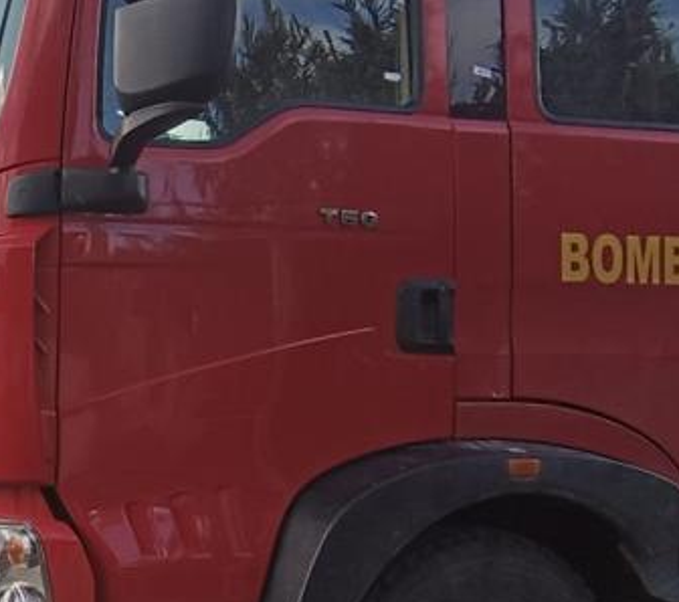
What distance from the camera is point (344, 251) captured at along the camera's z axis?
11.8ft

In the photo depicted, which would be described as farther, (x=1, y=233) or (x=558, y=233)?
(x=558, y=233)

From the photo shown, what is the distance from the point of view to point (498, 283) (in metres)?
3.81

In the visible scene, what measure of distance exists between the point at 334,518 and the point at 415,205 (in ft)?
2.80

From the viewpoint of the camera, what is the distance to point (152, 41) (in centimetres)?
302

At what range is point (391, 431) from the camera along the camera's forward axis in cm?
361

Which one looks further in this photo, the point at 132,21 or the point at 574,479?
the point at 574,479

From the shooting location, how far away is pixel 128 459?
3.28m

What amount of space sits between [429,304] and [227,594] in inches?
36.4

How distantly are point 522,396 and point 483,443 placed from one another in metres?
0.20

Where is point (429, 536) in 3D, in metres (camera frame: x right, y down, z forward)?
(0.23, 0.61, 3.65)

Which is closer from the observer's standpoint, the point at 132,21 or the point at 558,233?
the point at 132,21

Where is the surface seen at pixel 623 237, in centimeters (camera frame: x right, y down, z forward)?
(78, -17, 397)

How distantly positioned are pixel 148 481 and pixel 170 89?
0.92 m

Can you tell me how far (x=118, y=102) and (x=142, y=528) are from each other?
995 mm

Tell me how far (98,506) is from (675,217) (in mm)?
1838

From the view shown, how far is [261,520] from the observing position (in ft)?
11.2

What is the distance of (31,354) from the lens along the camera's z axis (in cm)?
317

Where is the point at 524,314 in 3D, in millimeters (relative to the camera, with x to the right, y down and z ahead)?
(492, 37, 3845)

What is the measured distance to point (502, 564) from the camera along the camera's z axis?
12.2 feet

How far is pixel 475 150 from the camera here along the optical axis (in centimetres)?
379
